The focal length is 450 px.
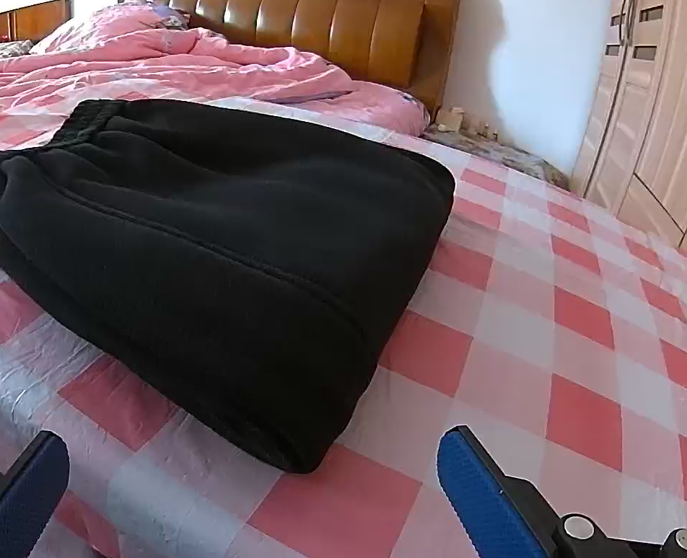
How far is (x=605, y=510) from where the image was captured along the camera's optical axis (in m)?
0.17

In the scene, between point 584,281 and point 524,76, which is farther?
point 524,76

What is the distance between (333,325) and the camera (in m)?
0.18

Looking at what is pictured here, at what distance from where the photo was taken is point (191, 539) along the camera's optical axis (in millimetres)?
140

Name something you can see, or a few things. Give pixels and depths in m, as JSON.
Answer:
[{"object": "headboard", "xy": [311, 14], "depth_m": 1.583}]

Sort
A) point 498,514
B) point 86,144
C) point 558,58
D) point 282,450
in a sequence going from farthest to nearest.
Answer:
1. point 558,58
2. point 86,144
3. point 282,450
4. point 498,514

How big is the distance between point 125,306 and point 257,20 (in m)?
1.88

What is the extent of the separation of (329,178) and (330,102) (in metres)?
1.06

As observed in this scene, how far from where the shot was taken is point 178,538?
0.14 meters

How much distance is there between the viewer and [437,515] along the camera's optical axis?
16.3 centimetres

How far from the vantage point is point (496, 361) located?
247mm

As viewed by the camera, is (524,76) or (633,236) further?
(524,76)

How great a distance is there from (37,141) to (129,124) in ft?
0.97

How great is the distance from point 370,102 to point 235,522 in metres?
1.34

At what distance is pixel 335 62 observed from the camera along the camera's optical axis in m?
1.61

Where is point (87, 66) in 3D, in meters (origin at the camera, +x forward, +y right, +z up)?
(1.055, -0.716, 0.652)

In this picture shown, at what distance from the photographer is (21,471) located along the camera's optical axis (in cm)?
6.8

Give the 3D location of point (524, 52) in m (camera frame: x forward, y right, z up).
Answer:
(1.479, 0.740, 0.874)
